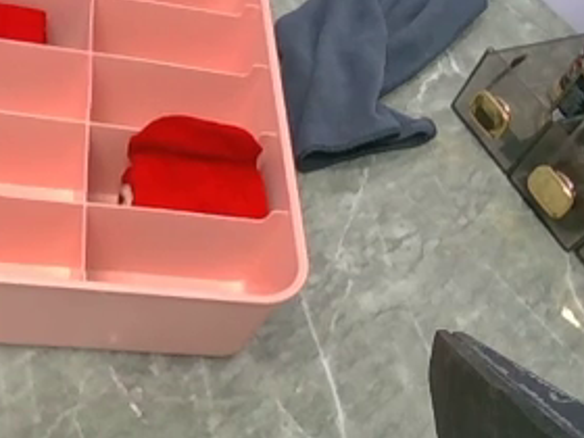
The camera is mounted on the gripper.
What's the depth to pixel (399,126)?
24.2 inches

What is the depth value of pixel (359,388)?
19.9 inches

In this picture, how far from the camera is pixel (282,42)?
25.7 inches

